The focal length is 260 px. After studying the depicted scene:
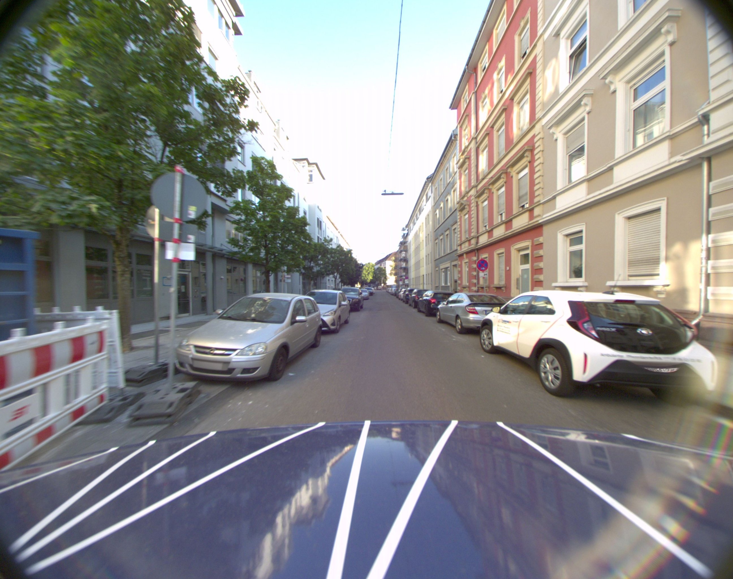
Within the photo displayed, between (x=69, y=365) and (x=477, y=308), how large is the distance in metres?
8.47

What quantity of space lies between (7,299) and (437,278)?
31.6m

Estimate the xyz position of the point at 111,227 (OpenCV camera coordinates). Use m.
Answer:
(-4.20, -1.06, 4.22)

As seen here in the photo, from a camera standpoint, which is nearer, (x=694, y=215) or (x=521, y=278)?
(x=694, y=215)

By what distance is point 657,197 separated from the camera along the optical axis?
252 inches

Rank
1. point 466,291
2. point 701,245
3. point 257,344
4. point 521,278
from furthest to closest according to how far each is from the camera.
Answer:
point 466,291 → point 521,278 → point 701,245 → point 257,344

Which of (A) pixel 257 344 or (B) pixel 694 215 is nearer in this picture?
(A) pixel 257 344

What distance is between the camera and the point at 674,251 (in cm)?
604

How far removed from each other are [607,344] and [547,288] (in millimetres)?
8712

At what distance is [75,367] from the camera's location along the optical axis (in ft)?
8.75

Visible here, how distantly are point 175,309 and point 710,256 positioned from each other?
1773 cm

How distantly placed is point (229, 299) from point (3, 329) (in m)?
15.1

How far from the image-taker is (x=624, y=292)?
7291 millimetres

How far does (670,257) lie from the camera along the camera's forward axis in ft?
20.0

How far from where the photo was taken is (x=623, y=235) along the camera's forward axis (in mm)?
7317

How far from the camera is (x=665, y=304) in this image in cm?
626

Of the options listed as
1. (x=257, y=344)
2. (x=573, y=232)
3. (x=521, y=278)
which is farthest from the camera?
(x=521, y=278)

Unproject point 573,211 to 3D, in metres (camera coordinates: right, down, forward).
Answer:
(7.09, -2.77, 8.88)

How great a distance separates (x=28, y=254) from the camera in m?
2.88

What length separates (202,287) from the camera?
16147 mm

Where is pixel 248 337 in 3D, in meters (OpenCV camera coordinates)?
(-2.04, 0.77, 4.39)

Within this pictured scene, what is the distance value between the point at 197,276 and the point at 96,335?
492 inches

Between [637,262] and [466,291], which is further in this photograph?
[466,291]
